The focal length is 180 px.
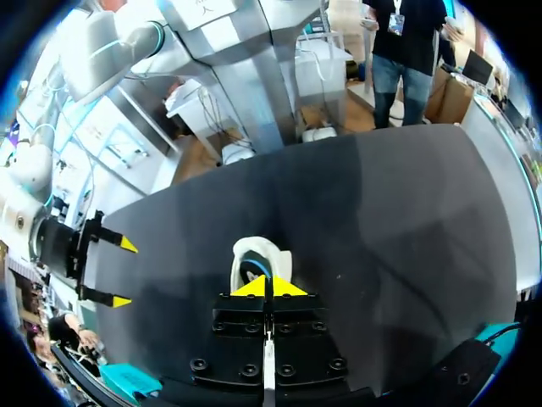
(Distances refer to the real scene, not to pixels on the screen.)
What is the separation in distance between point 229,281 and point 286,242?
147 mm

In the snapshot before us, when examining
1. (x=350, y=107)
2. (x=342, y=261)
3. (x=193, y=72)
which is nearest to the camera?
(x=342, y=261)

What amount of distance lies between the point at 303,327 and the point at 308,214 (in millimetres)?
310

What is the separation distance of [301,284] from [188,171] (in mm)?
1730

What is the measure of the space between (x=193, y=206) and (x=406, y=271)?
0.54m

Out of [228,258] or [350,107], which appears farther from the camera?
[350,107]

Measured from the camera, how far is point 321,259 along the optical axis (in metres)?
0.32

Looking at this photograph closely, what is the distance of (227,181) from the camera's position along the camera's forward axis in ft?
1.53

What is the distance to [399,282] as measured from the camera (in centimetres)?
25.5

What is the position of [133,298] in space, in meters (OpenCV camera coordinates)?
(-0.438, 0.290, 0.395)

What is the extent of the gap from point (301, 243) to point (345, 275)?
4.24 inches

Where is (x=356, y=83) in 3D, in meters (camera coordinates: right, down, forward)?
(1.079, -1.534, 1.633)

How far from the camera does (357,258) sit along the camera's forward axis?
30.3 centimetres

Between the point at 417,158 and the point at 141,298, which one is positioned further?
the point at 141,298

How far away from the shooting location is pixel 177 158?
69.36 inches

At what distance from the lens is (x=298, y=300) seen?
8.5 centimetres

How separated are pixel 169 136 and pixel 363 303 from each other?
2240mm

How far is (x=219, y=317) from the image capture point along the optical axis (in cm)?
7.2

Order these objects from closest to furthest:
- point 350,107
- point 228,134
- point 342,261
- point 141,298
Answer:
point 342,261
point 141,298
point 228,134
point 350,107

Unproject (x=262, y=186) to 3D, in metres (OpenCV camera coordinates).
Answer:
(-0.016, -0.049, 0.428)

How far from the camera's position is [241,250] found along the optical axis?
263 mm

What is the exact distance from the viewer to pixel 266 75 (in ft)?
1.66

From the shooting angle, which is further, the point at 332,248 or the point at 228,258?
the point at 228,258
